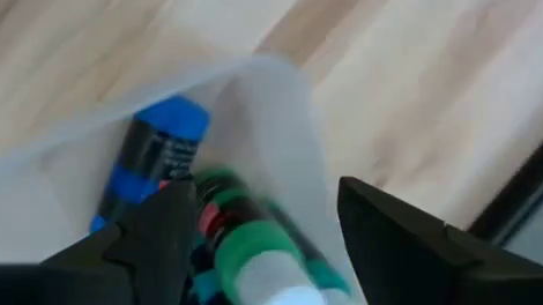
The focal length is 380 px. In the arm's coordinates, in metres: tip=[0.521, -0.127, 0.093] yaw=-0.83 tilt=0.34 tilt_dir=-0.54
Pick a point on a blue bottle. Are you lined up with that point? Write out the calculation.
Blue bottle: pixel (153, 153)
Going straight down, the gripper lands at: (203, 125)
Gap right in the picture ≈ -0.025 m
Gap up in the picture ≈ -0.010 m
Picture right, in the arm's axes = (cos(yaw), sin(yaw)) = (cos(-0.83), sin(-0.83)) = (0.675, -0.738)
Picture up, in the arm's axes = (-sin(yaw), cos(yaw)) = (0.738, 0.675)
Move = gap right × picture right + gap up × picture up = -0.025 × (0.675, -0.738) + (-0.010) × (0.738, 0.675) = (-0.024, 0.012) m
Target = tip + move = (0.521, -0.127) + (-0.024, 0.012) = (0.497, -0.115) m
Distance to move = √((-0.024)² + 0.012²) = 0.027 m
Lined up (within 0.02 m)? 0.027 ≥ 0.02, so no
